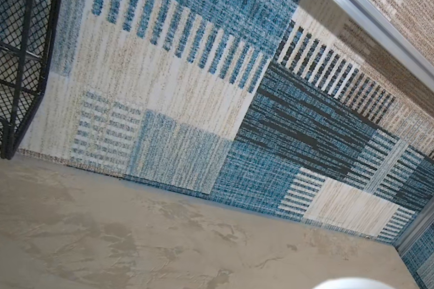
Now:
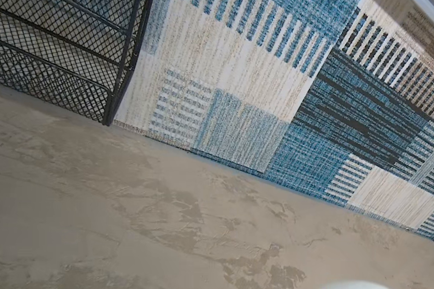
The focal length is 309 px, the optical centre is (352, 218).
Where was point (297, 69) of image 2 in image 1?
[235, 84]
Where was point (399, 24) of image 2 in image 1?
[336, 36]
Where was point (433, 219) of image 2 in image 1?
[392, 224]
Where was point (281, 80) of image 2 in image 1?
[218, 96]
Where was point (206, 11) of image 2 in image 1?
[126, 28]
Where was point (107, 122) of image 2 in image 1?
[7, 155]
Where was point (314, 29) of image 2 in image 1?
[248, 43]
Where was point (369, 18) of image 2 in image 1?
[305, 30]
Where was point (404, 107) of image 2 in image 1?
[351, 117]
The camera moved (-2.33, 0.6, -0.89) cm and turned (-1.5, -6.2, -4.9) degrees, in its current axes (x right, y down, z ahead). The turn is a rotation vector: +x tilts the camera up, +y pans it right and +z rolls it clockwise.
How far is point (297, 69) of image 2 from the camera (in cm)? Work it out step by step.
Same point in image 1: (235, 84)
Lens distortion: small, but non-square pixels can throw off triangulation
Estimated depth ≈ 49.7 cm
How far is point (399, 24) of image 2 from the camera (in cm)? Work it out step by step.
Same point in image 1: (336, 36)
Lens distortion: small, but non-square pixels can throw off triangulation
Estimated depth ≈ 49.3 cm
